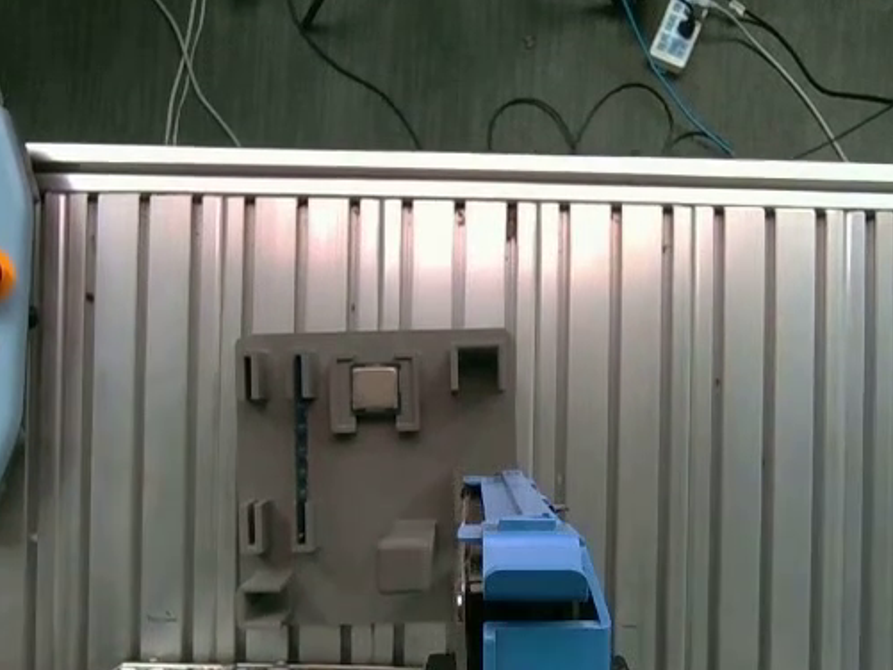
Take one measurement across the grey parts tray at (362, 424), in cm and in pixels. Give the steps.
Physical size ≈ 21.5 cm
Edge pixels: (374, 333), (378, 620)
Size in the image = √((378 − 374)² + (620 − 333)²) = 287 px
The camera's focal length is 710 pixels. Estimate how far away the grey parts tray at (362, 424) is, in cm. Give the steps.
Distance = focal length × physical size ÷ size in the image = 710 × 21.5 ÷ 287 = 53.2 cm
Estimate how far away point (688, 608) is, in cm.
53.9
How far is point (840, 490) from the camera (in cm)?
54.3
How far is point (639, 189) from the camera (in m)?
0.543
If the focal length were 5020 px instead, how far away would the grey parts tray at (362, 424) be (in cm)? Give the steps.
Distance = focal length × physical size ÷ size in the image = 5020 × 21.5 ÷ 287 = 376.1 cm
